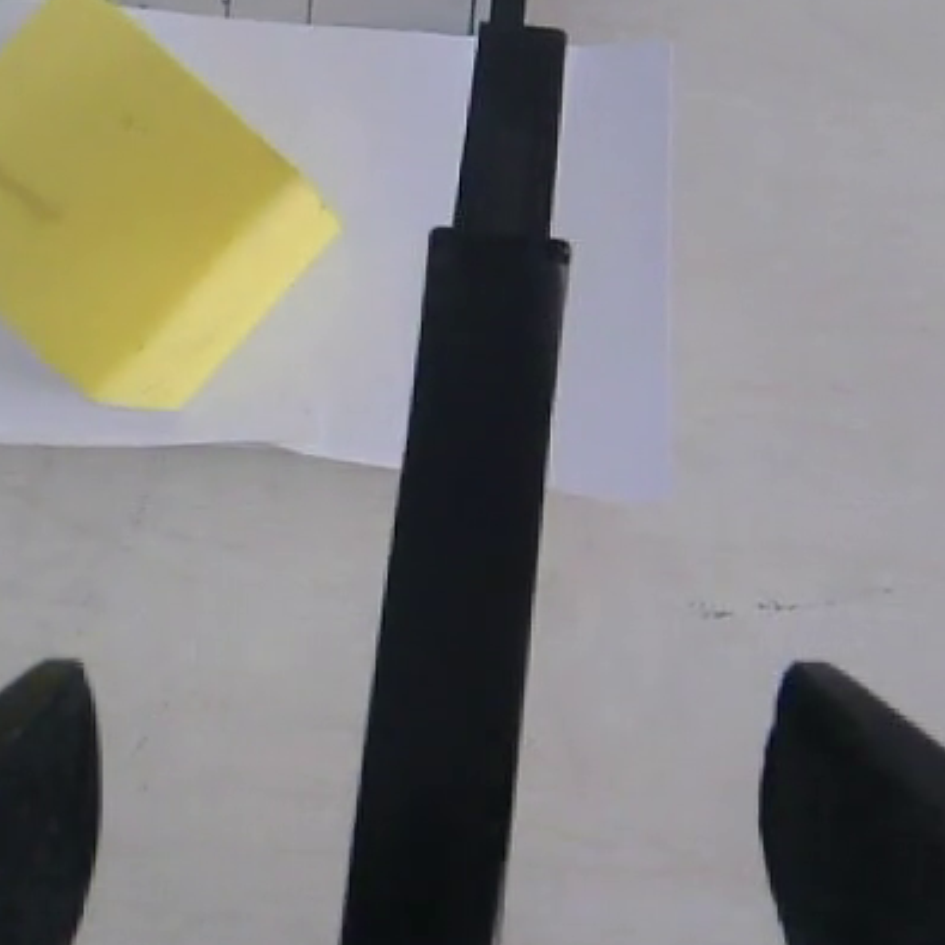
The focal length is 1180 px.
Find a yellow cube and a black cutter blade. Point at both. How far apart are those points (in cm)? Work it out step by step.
Yellow cube: at (101, 192), depth ≈ 22.7 cm
Black cutter blade: at (472, 625), depth ≈ 14.3 cm
Offset across the image ≈ 9.6 cm
Depth offset = 22.7 - 14.3 = 8.4 cm
Straight-line distance = sqrt(offset across the image^2 + depth offset^2) = sqrt(9.6^2 + 8.4^2) = 12.8 cm
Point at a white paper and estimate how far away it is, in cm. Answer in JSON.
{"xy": [616, 264], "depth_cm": 28.0}
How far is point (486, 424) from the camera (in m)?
0.152
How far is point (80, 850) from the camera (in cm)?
11.2
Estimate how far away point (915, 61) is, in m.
0.311
